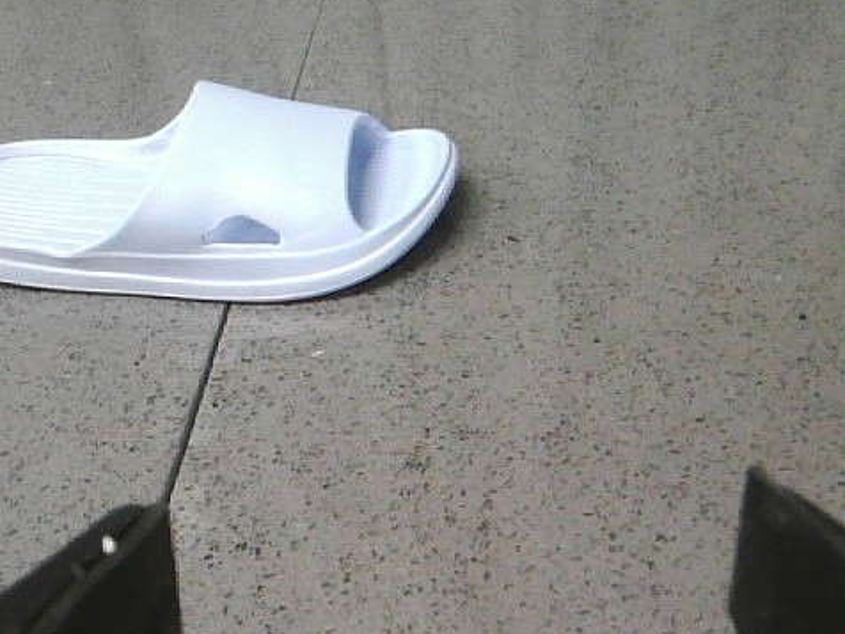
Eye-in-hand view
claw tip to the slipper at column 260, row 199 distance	27.1 cm
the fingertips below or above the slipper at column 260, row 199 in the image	below
